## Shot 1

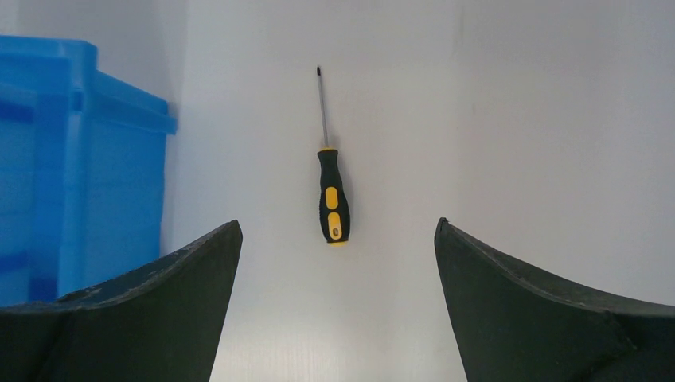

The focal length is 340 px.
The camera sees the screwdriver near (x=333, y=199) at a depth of 288 millimeters.
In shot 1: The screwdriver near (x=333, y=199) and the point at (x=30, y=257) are 298 millimeters apart.
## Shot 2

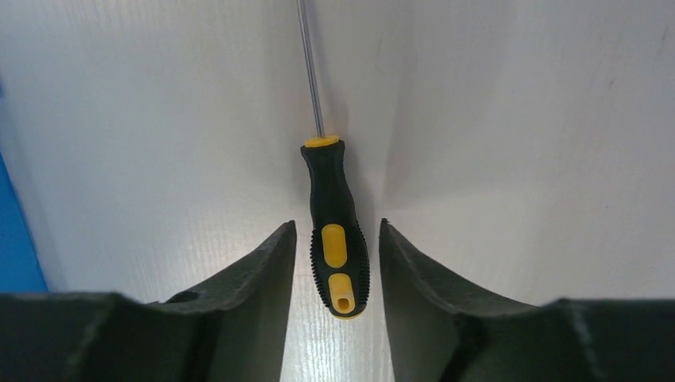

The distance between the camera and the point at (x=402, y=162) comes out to 149 millimeters.
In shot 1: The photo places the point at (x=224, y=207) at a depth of 316 millimeters.
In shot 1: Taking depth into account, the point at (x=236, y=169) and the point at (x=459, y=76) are 216 millimeters apart.
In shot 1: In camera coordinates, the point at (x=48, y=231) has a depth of 326 millimeters.
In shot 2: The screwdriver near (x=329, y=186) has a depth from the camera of 139 millimeters.
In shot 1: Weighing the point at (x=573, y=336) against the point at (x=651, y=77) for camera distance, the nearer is the point at (x=573, y=336).
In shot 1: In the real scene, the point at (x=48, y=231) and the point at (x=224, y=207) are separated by 175 millimeters, point to point.
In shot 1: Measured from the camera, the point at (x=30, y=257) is 325 millimeters away.
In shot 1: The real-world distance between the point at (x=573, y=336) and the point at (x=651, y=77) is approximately 346 millimeters.
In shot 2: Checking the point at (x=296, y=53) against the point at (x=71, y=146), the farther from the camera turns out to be the point at (x=71, y=146).
